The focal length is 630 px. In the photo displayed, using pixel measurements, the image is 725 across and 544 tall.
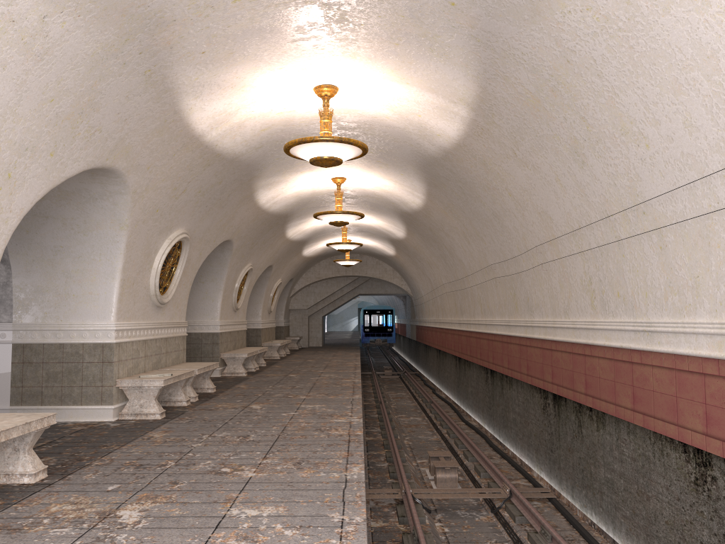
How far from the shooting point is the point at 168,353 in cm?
1017

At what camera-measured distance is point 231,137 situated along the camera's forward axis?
8.28 meters

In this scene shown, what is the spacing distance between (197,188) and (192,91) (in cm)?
270

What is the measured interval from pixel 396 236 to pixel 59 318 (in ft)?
37.2

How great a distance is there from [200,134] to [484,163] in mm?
3571

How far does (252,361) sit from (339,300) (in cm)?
1342

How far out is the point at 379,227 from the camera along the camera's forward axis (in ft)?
59.0

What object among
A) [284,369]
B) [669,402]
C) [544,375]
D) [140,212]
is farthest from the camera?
[284,369]

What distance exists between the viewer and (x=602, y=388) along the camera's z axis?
644 centimetres

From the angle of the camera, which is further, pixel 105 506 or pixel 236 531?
pixel 105 506

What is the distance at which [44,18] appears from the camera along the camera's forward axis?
14.1 feet

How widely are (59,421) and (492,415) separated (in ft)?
25.4

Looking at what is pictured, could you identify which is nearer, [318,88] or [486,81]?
[486,81]

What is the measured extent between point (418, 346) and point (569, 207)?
21.3 m

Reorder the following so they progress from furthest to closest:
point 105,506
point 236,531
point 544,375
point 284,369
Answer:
1. point 284,369
2. point 544,375
3. point 105,506
4. point 236,531

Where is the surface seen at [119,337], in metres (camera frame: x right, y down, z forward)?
(-3.13, 0.84, 8.09)

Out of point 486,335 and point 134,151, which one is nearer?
point 134,151

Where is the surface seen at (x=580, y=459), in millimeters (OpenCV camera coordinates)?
(2560, 2202, 7382)

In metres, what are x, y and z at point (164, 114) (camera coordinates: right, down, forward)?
(-2.08, -1.66, 6.61)

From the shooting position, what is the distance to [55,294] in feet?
26.1

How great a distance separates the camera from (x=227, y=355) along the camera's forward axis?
14.0m

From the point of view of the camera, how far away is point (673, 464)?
5.18 m

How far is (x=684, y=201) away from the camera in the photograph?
4.49 meters
